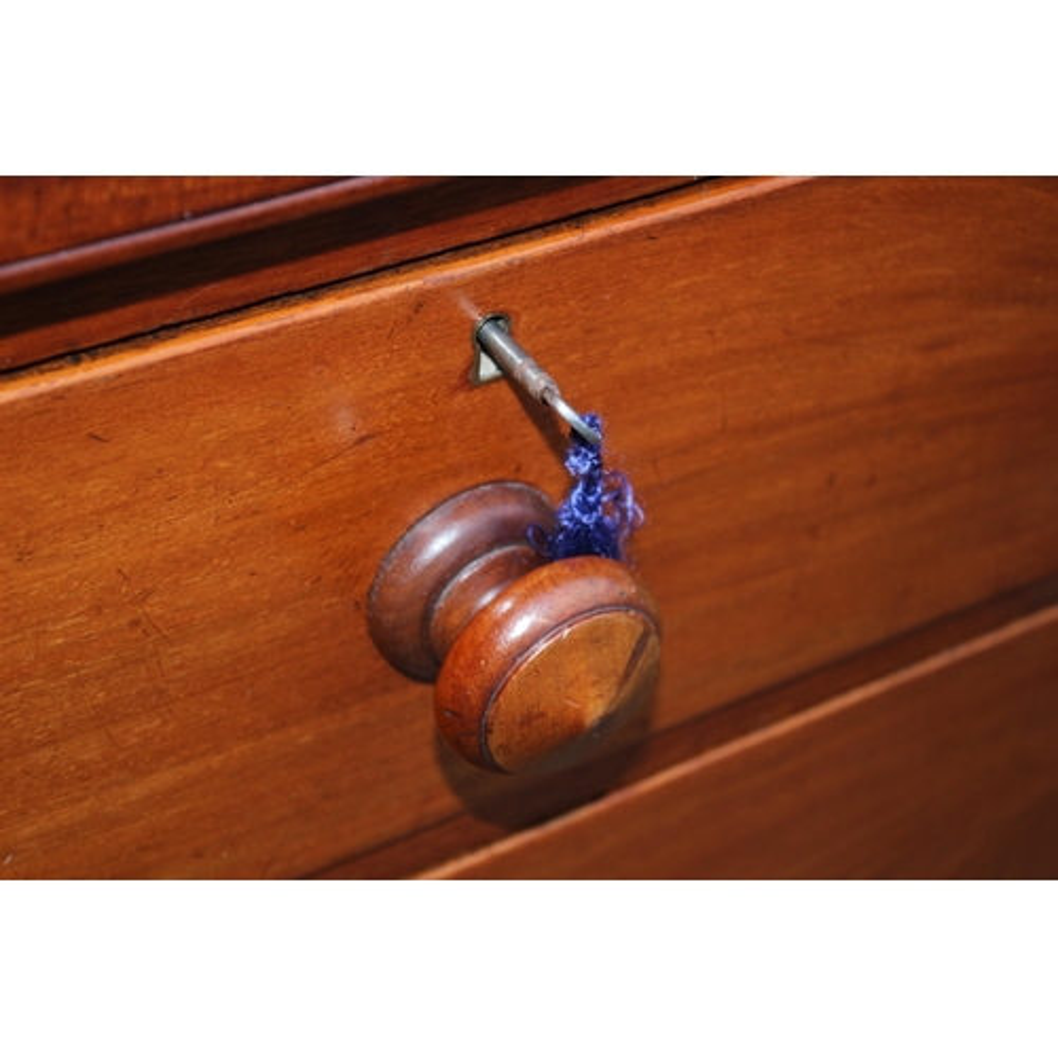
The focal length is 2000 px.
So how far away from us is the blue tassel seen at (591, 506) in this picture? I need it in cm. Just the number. 40.6
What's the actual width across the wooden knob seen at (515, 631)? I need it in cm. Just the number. 4.2
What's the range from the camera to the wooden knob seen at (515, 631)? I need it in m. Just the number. 0.380
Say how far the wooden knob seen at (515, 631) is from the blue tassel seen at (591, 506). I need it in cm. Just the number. 3.9
